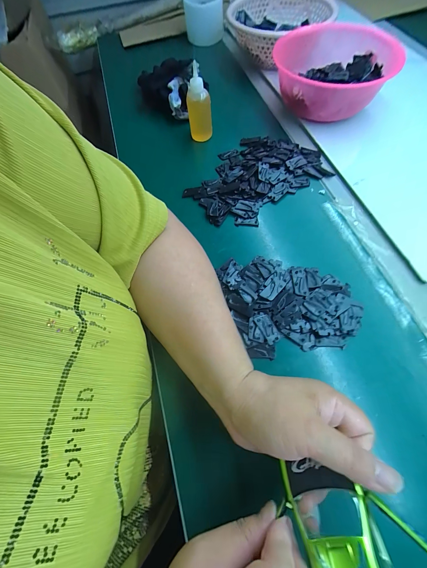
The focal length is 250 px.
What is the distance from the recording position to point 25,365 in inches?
5.69

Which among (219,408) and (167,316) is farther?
(167,316)

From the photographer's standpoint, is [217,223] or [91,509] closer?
[91,509]

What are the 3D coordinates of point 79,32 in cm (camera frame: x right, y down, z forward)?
(-34.4, -64.7, 63.4)

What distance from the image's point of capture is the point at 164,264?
252 millimetres

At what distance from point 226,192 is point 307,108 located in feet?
0.634

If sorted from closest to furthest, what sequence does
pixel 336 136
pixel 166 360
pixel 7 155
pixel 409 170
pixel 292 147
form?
pixel 7 155
pixel 166 360
pixel 292 147
pixel 336 136
pixel 409 170

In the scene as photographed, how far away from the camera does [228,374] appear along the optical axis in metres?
0.203

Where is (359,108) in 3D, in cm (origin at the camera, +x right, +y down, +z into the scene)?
(23.1, -27.8, 39.1)

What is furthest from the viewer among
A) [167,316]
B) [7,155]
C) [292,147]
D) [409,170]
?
[409,170]

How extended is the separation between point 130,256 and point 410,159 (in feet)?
2.048

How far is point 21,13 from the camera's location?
0.666 meters

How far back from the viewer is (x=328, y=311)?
0.281 m

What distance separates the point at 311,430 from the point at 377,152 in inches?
22.63

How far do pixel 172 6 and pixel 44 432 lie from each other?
37.54 inches

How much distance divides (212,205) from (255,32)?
1.135ft

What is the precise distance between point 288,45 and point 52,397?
58.9cm

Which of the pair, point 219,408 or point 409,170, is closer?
point 219,408

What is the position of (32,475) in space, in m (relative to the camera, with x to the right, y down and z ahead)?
(-0.101, 0.107, 0.138)

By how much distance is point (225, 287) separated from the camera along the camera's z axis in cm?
31.3

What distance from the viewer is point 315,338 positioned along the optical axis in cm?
28.0

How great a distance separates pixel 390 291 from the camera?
0.296 m

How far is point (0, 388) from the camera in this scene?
13.5 cm
